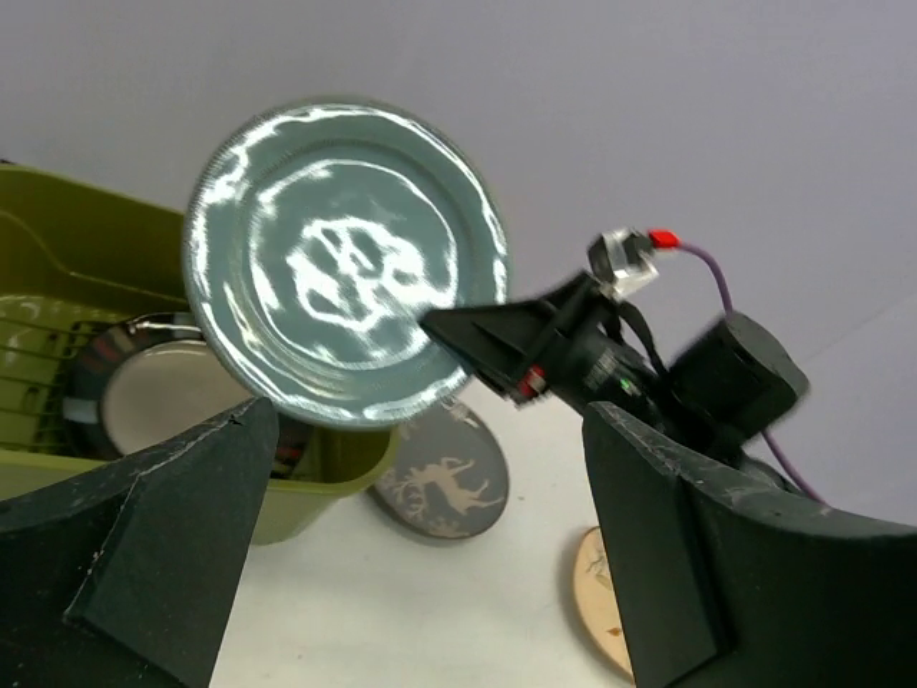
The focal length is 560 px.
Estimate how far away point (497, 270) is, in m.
0.405
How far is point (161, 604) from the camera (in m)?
0.092
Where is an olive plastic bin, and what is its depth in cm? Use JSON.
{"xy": [90, 261], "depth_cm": 54.9}
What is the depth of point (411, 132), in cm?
37.9
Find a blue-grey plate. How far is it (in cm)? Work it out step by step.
Pixel: (338, 221)
Edges: (195, 190), (437, 307)
Span in the image = sqrt((437 - 195)**2 + (307 - 190)**2) = 269 px
Physical span ~ 17.2 cm
Depth = focal length * physical span / span in the image = 560 * 17.2 / 269 = 35.8 cm
